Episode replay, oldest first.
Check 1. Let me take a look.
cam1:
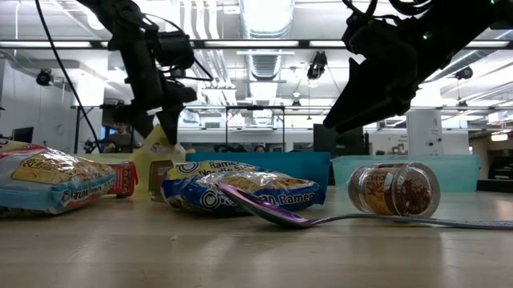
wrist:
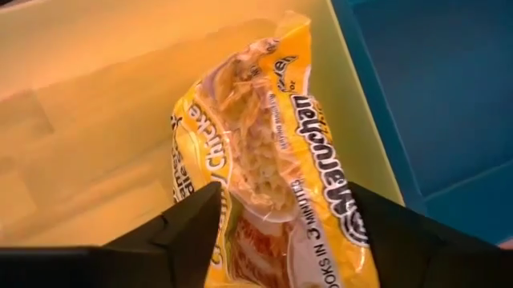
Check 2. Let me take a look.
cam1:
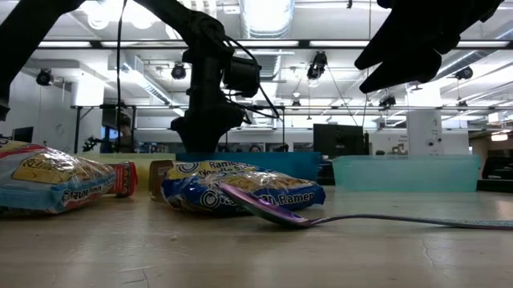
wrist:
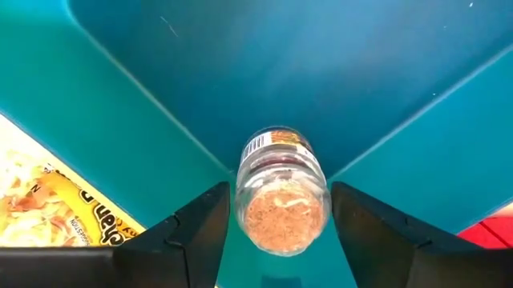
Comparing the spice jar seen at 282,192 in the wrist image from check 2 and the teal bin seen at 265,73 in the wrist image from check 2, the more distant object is the teal bin.
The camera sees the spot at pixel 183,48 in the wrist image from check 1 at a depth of 19.2 cm.
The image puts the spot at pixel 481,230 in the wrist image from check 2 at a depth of 15.3 cm.
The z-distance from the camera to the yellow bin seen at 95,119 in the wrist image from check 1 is 18.7 cm.
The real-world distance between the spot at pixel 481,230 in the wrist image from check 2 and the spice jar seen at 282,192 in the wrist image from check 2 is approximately 14.6 cm.
